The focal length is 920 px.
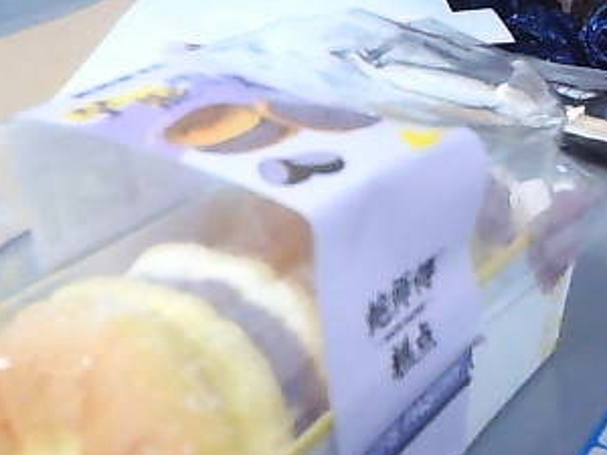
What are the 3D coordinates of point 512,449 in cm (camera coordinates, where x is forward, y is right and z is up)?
(16.8, 3.9, -4.1)

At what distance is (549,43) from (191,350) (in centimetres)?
43.0

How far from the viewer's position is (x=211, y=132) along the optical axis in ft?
0.456

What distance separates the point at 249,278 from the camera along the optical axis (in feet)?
0.390

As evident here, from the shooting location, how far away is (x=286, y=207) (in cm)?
11.8

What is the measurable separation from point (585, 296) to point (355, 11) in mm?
234

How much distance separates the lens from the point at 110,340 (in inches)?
4.36

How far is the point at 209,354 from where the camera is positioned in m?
0.110

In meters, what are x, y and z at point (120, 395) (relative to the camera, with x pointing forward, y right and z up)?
(0.106, -0.021, -0.019)

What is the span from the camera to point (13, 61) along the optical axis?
0.386 metres

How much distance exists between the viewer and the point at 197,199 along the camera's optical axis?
12.7 cm

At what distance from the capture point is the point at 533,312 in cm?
17.2

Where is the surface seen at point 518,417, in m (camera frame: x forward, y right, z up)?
(0.176, 0.042, -0.037)

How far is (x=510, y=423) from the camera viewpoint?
17.5 cm
